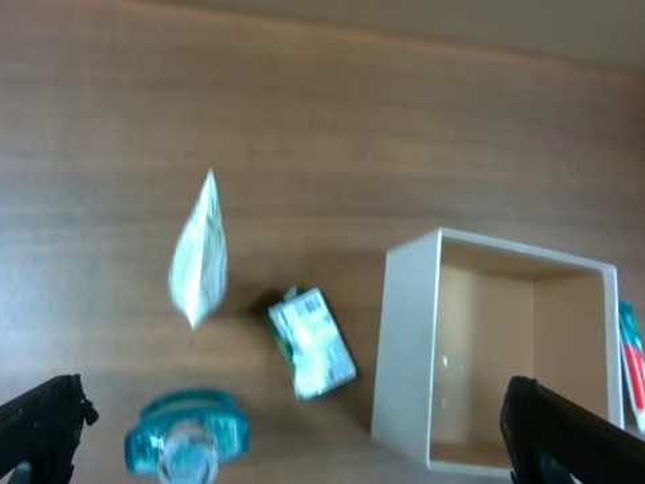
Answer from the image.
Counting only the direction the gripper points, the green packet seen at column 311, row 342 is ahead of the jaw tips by 24.3 cm.
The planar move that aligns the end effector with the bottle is 5.5 cm to the left and 11.9 cm down.
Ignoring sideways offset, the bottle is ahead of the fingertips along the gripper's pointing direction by 8.8 cm.
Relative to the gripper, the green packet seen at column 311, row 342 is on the right.
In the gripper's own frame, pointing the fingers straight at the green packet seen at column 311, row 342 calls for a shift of 1.5 cm to the right and 18.1 cm down.
